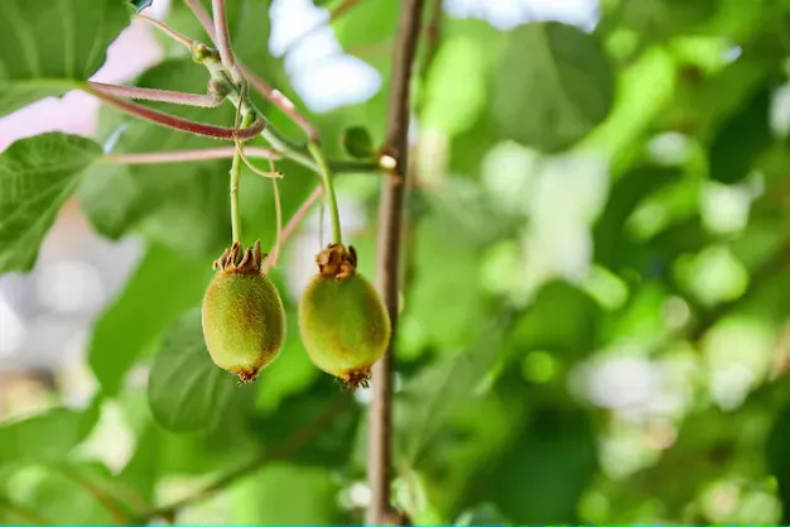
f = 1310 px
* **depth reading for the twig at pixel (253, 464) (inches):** 23.3
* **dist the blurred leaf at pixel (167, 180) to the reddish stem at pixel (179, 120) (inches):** 5.3
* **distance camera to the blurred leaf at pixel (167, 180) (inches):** 19.9
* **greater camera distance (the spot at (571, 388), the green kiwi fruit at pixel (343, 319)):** spot at (571, 388)
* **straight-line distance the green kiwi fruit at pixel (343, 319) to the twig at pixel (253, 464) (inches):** 9.6
